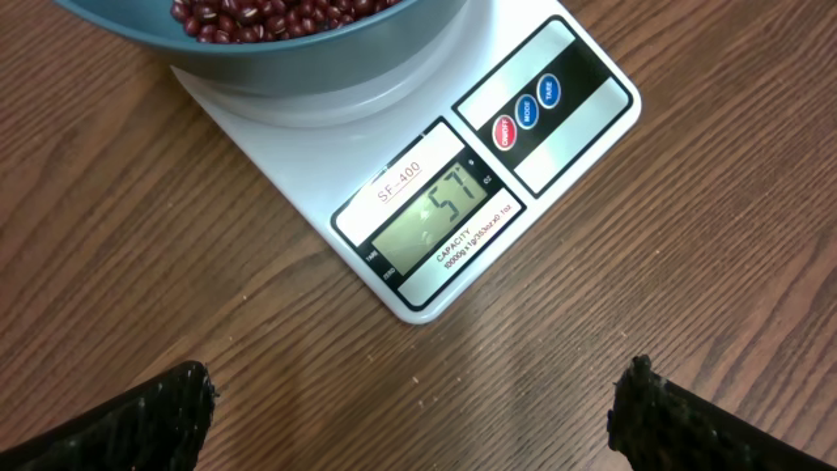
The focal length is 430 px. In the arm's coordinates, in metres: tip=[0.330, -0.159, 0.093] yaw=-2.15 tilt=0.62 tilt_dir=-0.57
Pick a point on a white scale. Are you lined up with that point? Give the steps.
White scale: at (423, 161)
Where the gripper would land if it went straight down: (420, 346)
Error right in the picture ≈ 0.001 m
Error up in the picture ≈ 0.079 m
Picture right, in the arm's axes = (cos(yaw), sin(yaw)) = (cos(-2.15), sin(-2.15)) = (-0.547, -0.837)
Picture up, in the arm's axes = (-sin(yaw), cos(yaw)) = (0.837, -0.547)
Move = error right × picture right + error up × picture up = 0.001 × (-0.547, -0.837) + 0.079 × (0.837, -0.547) = (0.066, -0.044) m
Goal = tip + move = (0.330, -0.159) + (0.066, -0.044) = (0.396, -0.203) m
Length of the move = √(0.066² + (-0.044)²) = 0.079 m
Lined up (within 0.02 m)? 0.079 ≥ 0.02, so no
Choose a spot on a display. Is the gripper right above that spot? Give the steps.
Display: at (446, 203)
Where the gripper would land if it went straight down: (420, 346)
Error right in the picture ≈ 0.011 m
Error up in the picture ≈ 0.061 m
Picture right, in the arm's axes = (cos(yaw), sin(yaw)) = (cos(-2.15), sin(-2.15)) = (-0.547, -0.837)
Picture up, in the arm's axes = (-sin(yaw), cos(yaw)) = (0.837, -0.547)
Move = error right × picture right + error up × picture up = 0.011 × (-0.547, -0.837) + 0.061 × (0.837, -0.547) = (0.045, -0.043) m
Goal = tip + move = (0.330, -0.159) + (0.045, -0.043) = (0.375, -0.202) m
Length of the move = √(0.045² + (-0.043)²) = 0.062 m
Lined up (within 0.02 m)? 0.062 ≥ 0.02, so no
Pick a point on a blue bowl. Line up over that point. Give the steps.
Blue bowl: at (330, 60)
Where the gripper would land if it went straight down: (420, 346)
Error right in the picture ≈ -0.026 m
Error up in the picture ≈ 0.087 m
Picture right, in the arm's axes = (cos(yaw), sin(yaw)) = (cos(-2.15), sin(-2.15)) = (-0.547, -0.837)
Picture up, in the arm's axes = (-sin(yaw), cos(yaw)) = (0.837, -0.547)
Move = error right × picture right + error up × picture up = -0.026 × (-0.547, -0.837) + 0.087 × (0.837, -0.547) = (0.087, -0.026) m
Goal = tip + move = (0.330, -0.159) + (0.087, -0.026) = (0.417, -0.185) m
Length of the move = √(0.087² + (-0.026)²) = 0.091 m
Lined up before moving (within 0.02 m)? 0.091 ≥ 0.02, so no
